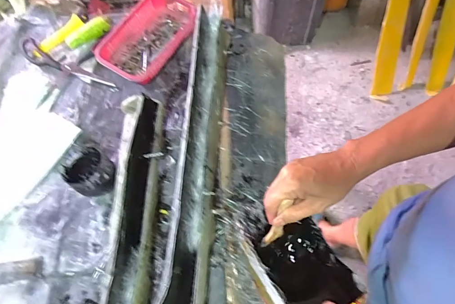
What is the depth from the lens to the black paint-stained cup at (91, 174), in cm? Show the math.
Edge pixels: (75, 156), (108, 192)
Real size parallel to the image plane ≈ 8.9 cm
Size in the image = √((108 - 75)² + (192 - 156)²) = 49 px
Focal length ≈ 320 px
Depth = focal length · real size / size in the image = 320 · 8.9 / 49 = 58.1 cm
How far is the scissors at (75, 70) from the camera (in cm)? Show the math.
Edge pixels: (24, 39), (117, 90)
Real size parallel to the image plane ≈ 23.8 cm
Size in the image = √((117 - 24)² + (90 - 39)²) = 106 px
Depth = focal length · real size / size in the image = 320 · 23.8 / 106 = 71.8 cm
